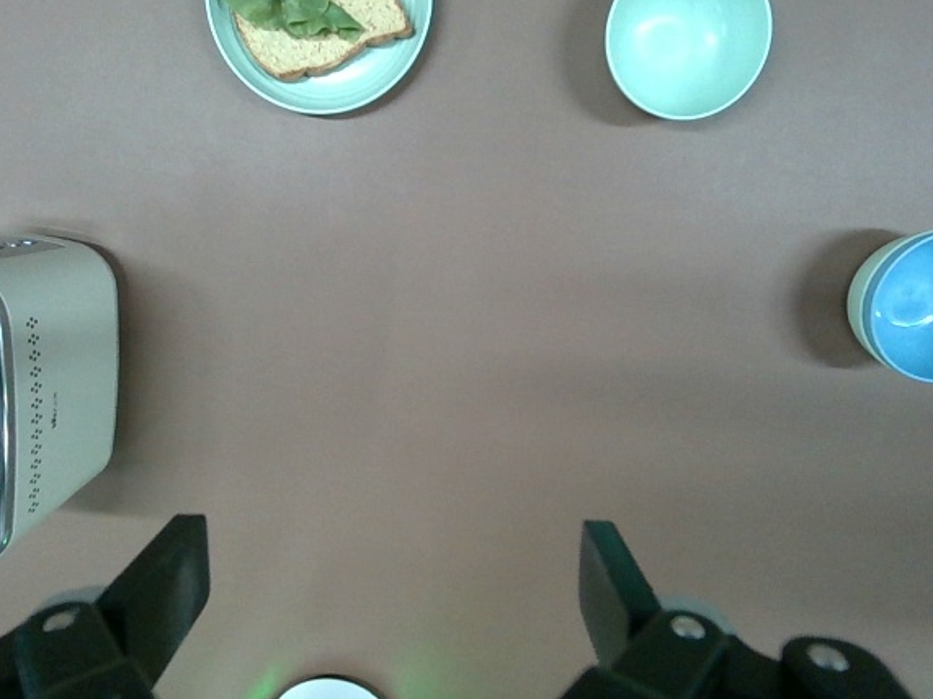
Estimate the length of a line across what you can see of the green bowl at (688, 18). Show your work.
Real span ≈ 13.6 cm
Opposite edges: (605, 33), (772, 33)
Span in the image = 772 - 605 = 167 px
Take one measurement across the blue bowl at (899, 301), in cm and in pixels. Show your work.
Real span ≈ 11.7 cm
Opposite edges: (900, 239), (900, 373)
Span in the image = 373 - 239 = 134 px
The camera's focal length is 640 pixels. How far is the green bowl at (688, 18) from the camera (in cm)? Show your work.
Distance from the camera = focal length × real span / span in the image = 640 × 13.6 / 167 = 52.1 cm
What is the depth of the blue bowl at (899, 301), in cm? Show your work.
Distance from the camera = focal length × real span / span in the image = 640 × 11.7 / 134 = 55.9 cm
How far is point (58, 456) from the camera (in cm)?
54.9
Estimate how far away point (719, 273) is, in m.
0.61
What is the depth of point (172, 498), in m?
0.68
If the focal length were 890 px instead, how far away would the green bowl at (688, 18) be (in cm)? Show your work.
Distance from the camera = focal length × real span / span in the image = 890 × 13.6 / 167 = 72.5 cm
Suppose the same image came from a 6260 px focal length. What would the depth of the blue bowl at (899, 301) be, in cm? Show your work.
Distance from the camera = focal length × real span / span in the image = 6260 × 11.7 / 134 = 546.6 cm
